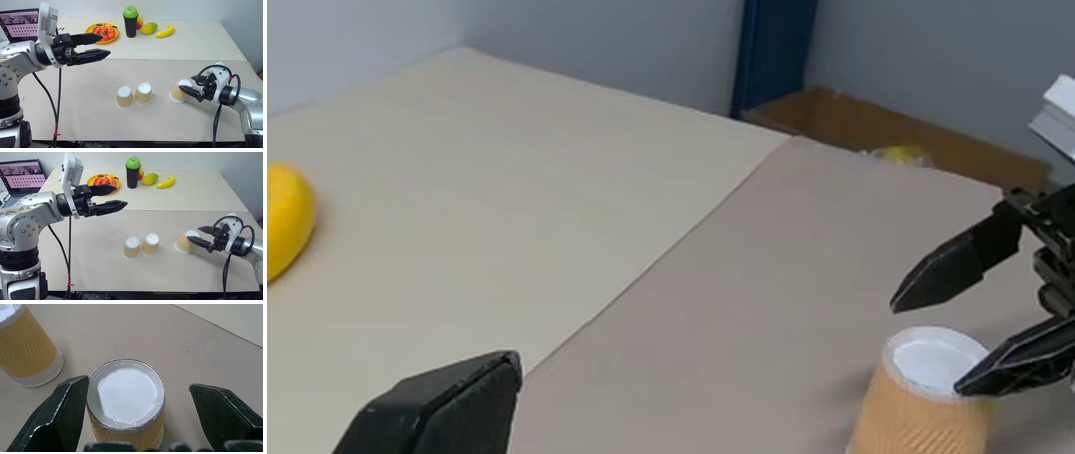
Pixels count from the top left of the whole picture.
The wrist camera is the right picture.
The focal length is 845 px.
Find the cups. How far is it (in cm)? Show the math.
Position in the image: (919, 434)
Edges: (857, 420), (986, 444)
Span in pixels = sqrt((986 - 857)^2 + (444 - 420)^2) = 131 px
Physical span ≈ 6.0 cm
Depth = focal length * physical span / span in pixels = 845 * 6.0 / 131 = 38.7 cm
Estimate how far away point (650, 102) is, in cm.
84.2
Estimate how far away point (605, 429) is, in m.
0.432
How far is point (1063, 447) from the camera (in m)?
0.453
